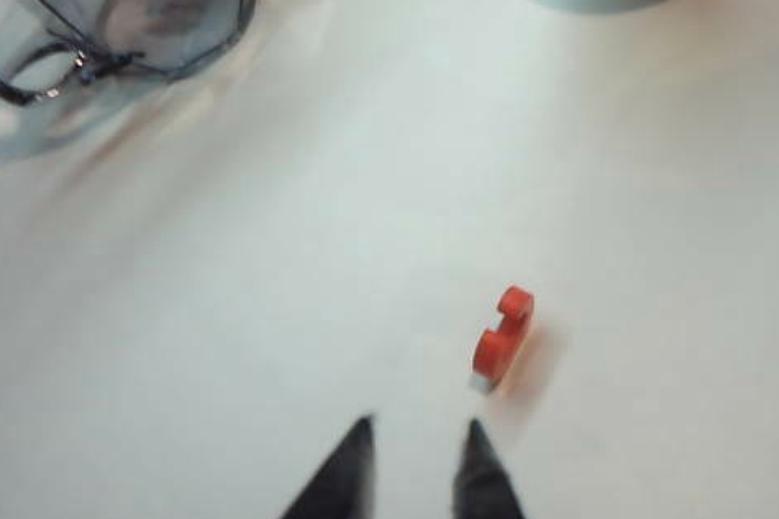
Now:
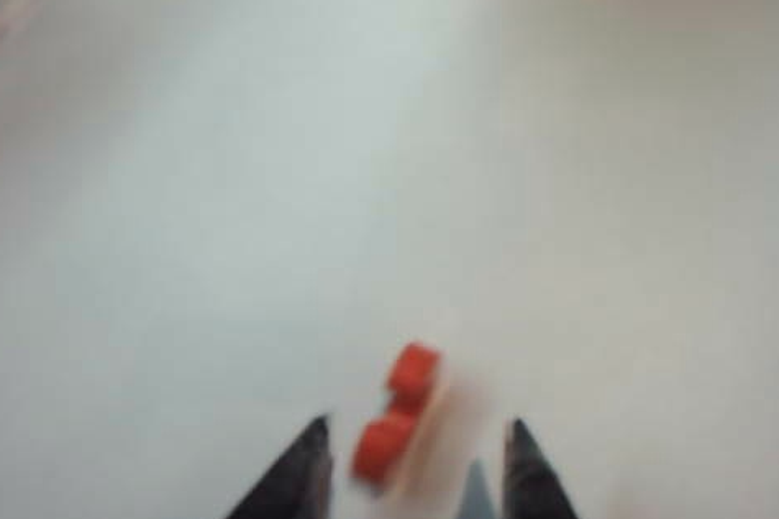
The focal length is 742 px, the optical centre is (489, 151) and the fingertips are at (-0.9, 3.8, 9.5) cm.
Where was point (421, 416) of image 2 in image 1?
[521, 336]
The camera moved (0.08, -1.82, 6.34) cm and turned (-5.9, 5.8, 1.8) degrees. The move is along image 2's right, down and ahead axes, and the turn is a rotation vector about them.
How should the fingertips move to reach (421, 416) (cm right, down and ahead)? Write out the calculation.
In image 1: (521, 336)
Lens distortion: small
Corrected for the turn = (521, 336) rotated by (5.9, -5.8, -1.8) degrees = (450, 257)
Parallax in y = 257 - 416 = -159 px
Pixels from centre = 257 - 151 = 106 px
Depth = (focal length × move down - pixels from centre × move ahead) / parallax = (742 × (-1.82) - 106 × 6.34) / (-159) = (-1350.44 - 672.04) / (-159) = -2022.48 / (-159) = 12.7 cm
Right of the camera = (x - centre x) × depth / focal length = (421 - 489) × 12.7 / 742 = -1.2 cm
Down from the camera = (y - centre y) × depth / focal length = (416 - 151) × 12.7 / 742 = 4.5 cm
From the fingertips = (right, down, depth) - fingertips = (-1.2, 4.5, 12.7) - (-0.9, 3.8, 9.5) = (-0.3, 0.7, 3.2) cm
Between the fingers? no
